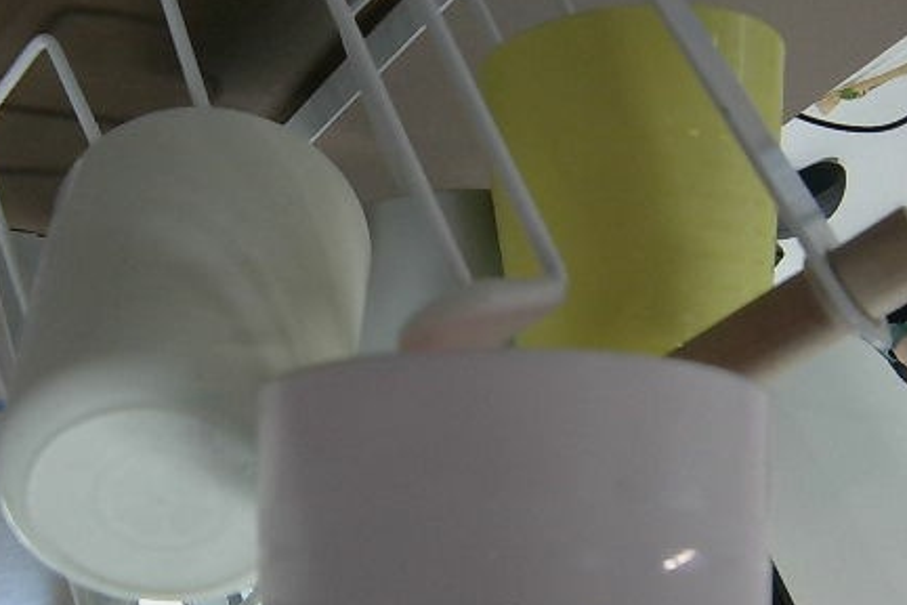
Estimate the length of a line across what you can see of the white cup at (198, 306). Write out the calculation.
Real span ≈ 9.9 cm
Edge pixels: (121, 596), (250, 116)
Span in the image = sqrt((250 - 121)^2 + (596 - 116)^2) = 497 px
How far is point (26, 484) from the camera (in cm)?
15.6
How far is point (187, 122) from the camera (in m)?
0.203
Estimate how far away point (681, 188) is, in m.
0.207
